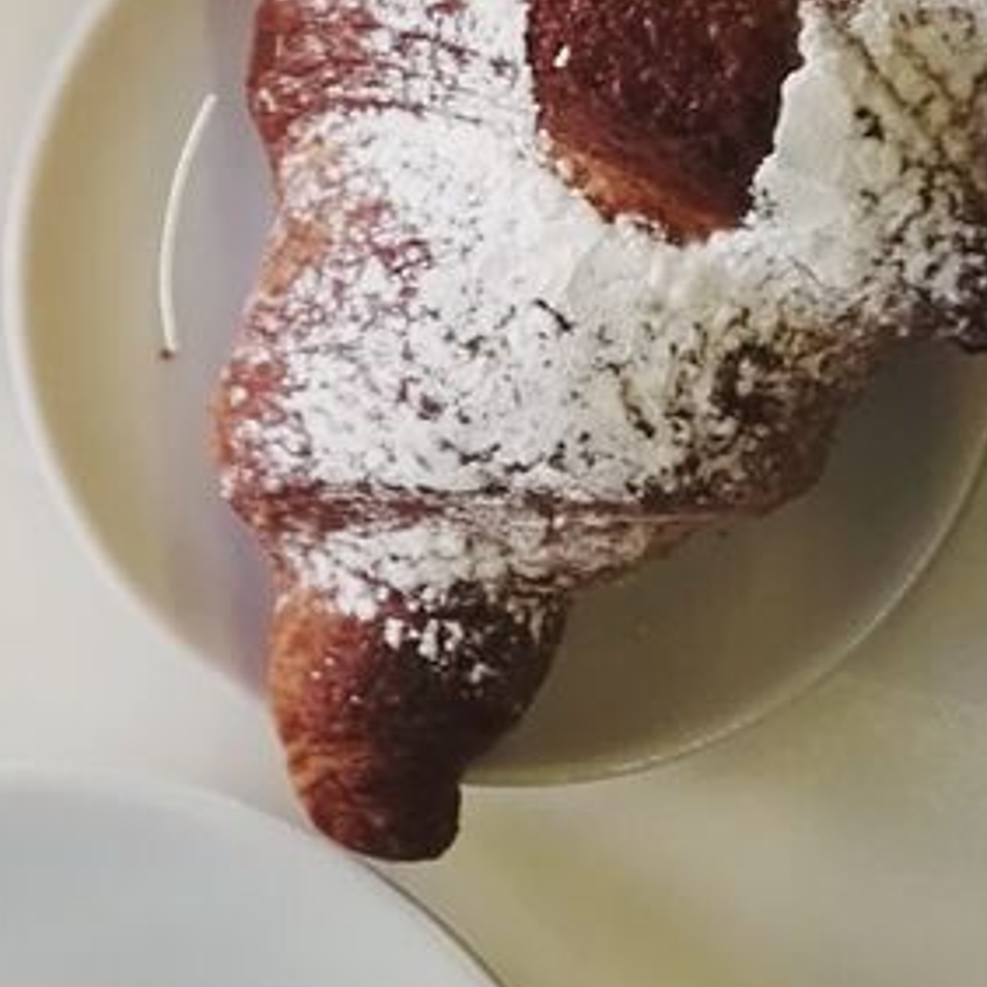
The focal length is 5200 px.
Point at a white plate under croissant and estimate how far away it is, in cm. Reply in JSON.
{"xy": [197, 257], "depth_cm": 66.6}
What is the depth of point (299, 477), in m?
0.623
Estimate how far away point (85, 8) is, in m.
0.666
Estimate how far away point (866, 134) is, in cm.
59.5
